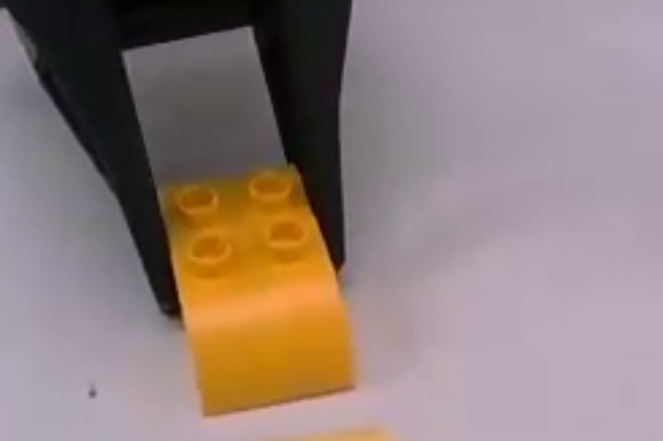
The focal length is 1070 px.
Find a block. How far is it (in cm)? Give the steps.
Position in the image: (261, 290)
Edge pixels: (182, 303), (333, 273)
Size in pixels = √((333 − 182)² + (303 − 273)²) = 154 px
Actual size ≈ 3.1 cm
Depth = focal length × actual size ÷ size in pixels = 1070 × 3.1 ÷ 154 = 21.5 cm
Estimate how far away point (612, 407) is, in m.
0.21
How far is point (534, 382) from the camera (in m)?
0.22
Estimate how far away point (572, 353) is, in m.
0.23
